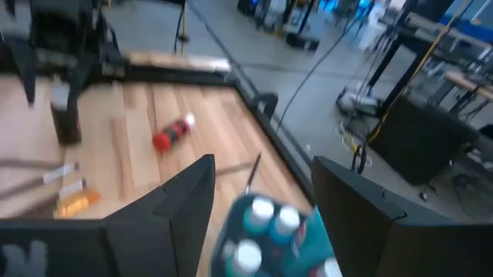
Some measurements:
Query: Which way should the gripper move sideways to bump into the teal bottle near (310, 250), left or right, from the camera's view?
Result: right
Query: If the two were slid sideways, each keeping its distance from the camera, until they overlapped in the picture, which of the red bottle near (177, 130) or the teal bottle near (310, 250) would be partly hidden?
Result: the red bottle
